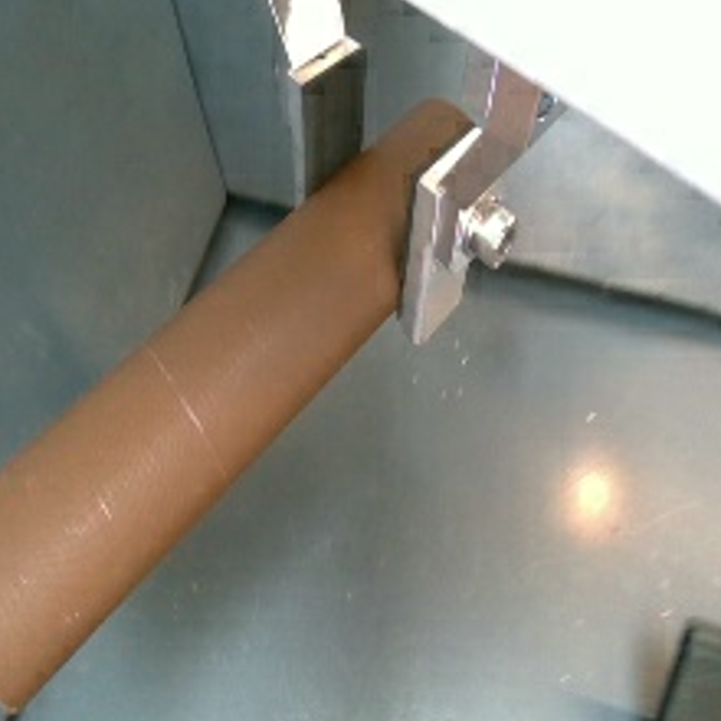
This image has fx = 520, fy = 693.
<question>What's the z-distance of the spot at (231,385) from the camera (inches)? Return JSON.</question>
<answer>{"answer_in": 4.8}</answer>
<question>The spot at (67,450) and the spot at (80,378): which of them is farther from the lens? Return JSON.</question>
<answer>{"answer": "spot at (80,378)"}</answer>
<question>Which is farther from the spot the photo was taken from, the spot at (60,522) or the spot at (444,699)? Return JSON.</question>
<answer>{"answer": "spot at (444,699)"}</answer>
